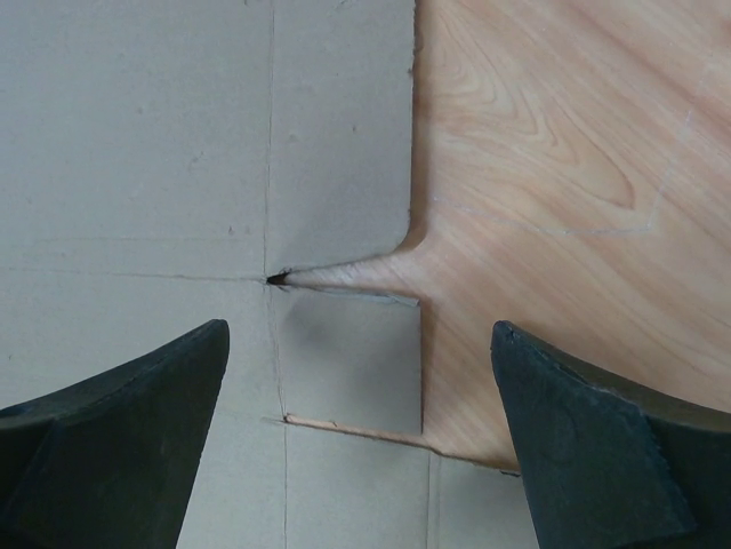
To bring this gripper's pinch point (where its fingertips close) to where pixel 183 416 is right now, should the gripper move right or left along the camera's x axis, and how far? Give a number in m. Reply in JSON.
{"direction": "left", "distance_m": 0.040}

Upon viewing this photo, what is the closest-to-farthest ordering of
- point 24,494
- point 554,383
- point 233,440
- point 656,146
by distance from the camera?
point 24,494 < point 554,383 < point 656,146 < point 233,440

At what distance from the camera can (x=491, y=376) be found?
0.152m

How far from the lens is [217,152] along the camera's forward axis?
0.186m

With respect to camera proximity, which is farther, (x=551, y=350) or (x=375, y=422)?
(x=375, y=422)

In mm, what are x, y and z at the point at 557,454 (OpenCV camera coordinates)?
(44, 41, 99)

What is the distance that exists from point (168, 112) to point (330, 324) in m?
0.118

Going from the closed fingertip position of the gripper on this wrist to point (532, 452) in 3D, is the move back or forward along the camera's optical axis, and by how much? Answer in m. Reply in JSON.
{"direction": "back", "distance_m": 0.035}

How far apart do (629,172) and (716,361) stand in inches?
2.40

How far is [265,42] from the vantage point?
17.5 cm

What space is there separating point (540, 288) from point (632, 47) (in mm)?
77

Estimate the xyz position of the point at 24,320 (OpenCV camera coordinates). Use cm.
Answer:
(-18.2, 2.6, 23.6)

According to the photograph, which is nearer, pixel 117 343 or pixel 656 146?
pixel 656 146

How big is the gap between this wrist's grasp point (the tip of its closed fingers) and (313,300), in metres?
0.029

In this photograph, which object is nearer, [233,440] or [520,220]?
[520,220]

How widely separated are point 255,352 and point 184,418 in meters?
0.070

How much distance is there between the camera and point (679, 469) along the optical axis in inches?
2.40

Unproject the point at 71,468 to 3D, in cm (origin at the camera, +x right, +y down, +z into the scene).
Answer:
(-4.8, 3.2, 7.2)

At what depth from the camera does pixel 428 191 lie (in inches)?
6.13

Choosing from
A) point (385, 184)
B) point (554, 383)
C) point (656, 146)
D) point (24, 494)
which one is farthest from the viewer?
point (385, 184)

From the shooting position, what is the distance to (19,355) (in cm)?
23.9

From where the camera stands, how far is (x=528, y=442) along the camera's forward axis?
0.385ft

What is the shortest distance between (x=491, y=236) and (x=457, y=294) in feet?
0.075

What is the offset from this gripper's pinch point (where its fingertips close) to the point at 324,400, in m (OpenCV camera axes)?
(-0.008, 0.031, 0.026)

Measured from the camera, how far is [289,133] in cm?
17.3

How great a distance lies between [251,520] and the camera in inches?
7.50

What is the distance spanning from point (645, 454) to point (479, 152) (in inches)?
4.17
